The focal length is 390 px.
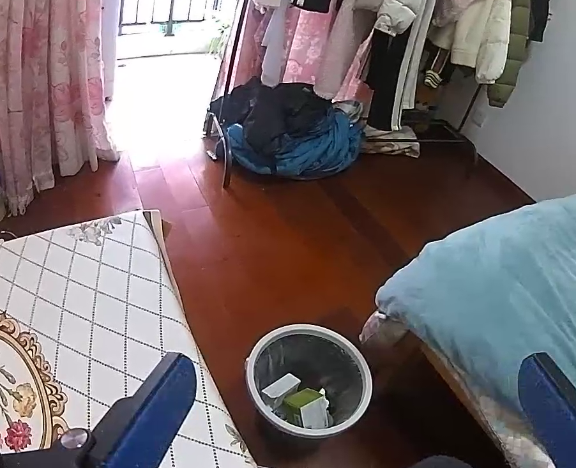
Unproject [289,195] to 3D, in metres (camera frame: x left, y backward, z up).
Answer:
(-0.005, -1.561, 0.152)

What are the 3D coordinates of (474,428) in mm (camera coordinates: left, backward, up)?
(-507, -917, -554)

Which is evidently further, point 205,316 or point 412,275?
point 205,316

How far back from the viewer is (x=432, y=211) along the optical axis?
165.8 centimetres

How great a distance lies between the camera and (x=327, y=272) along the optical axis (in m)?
1.286

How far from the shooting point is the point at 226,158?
146.7cm

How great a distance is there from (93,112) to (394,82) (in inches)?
46.50

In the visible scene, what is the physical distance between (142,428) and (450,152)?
91.23 inches

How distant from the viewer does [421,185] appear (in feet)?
5.920

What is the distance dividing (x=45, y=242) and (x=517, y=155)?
2136 millimetres

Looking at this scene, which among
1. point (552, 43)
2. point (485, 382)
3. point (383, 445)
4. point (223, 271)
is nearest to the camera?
point (485, 382)

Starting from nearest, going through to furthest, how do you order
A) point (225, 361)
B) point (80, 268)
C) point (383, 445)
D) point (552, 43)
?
point (80, 268) → point (383, 445) → point (225, 361) → point (552, 43)

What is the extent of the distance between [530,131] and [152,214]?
1.891 metres

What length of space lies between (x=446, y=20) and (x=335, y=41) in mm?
515

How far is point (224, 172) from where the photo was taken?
1.601 metres

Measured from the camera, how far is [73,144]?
4.469ft

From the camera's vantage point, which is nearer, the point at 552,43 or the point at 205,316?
the point at 205,316

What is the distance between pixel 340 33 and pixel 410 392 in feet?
4.003

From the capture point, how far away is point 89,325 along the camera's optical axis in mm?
534

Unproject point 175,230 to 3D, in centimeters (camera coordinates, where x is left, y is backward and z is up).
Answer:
(38.8, -131.5, 1.4)

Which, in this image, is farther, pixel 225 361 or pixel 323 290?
pixel 323 290

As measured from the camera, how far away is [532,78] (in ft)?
5.342

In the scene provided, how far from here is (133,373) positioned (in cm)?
49.5
